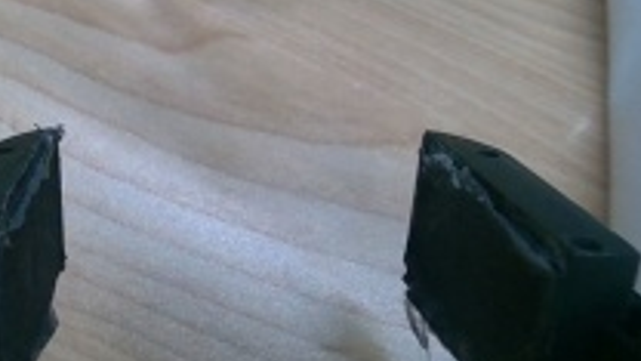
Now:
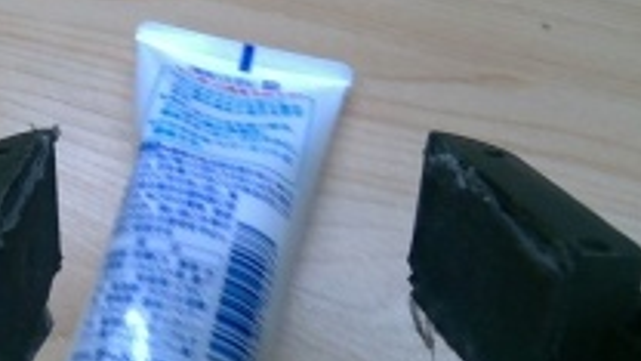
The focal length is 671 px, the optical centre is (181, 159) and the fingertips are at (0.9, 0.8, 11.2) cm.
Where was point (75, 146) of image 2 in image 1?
[500, 27]
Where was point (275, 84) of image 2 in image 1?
out of view
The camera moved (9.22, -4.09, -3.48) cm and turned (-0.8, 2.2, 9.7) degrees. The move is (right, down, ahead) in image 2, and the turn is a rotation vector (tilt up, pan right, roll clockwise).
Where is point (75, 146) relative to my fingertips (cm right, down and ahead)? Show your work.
Same point in image 1: (500, 27)
Lens distortion: small
Without the rotation = (500, 27) rotated by (0.8, -2.2, -9.7) degrees = (443, -30)
Shift in x = 443 − 75 = 368 px
Pixels from centre = 443 − 181 = 262 px
Depth = (focal length × move right − pixels from centre × move ahead) / shift = (671 × 9.22 − 262 × (-3.48)) / 368 = (6186.62 − (-911.76)) / 368 = 7098.38 / 368 = 19.3 cm
Right of the camera = (x − centre x) × depth / focal length = (75 − 181) × 19.3 / 671 = -3.0 cm
Down from the camera = (y − centre y) × depth / focal length = (146 − 159) × 19.3 / 671 = -0.4 cm
Offset = (right, down, depth) − fingertips = (-3.0, -0.4, 19.3) − (0.9, 0.8, 11.2) = (-3.9, -1.2, 8.1) cm
Would closing now pinch that exact spot? no
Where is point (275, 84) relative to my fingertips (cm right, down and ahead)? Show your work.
Same point in image 1: out of view, so can't triangulate
Depth ≈ 18.4 cm
Right of the camera = (x − centre x) × depth / focal length = (275 − 181) × 18.4 / 671 = 2.6 cm
Down from the camera = (y − centre y) × depth / focal length = (84 − 159) × 18.4 / 671 = -2.1 cm
Offset = (right, down, depth) − fingertips = (2.6, -2.1, 18.4) − (0.9, 0.8, 11.2) = (1.7, -2.9, 7.2) cm
Would closing now pinch that exact spot? no
